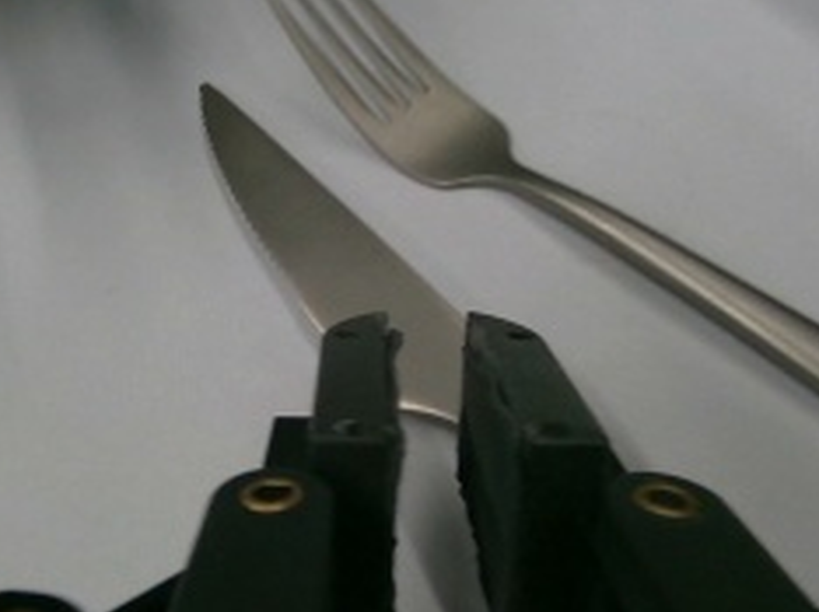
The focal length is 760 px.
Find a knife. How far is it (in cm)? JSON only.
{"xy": [327, 250], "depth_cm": 15.1}
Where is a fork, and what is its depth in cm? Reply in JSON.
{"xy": [432, 124], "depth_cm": 16.7}
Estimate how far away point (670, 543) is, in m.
0.061
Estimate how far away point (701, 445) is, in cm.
11.9
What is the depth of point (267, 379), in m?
0.141
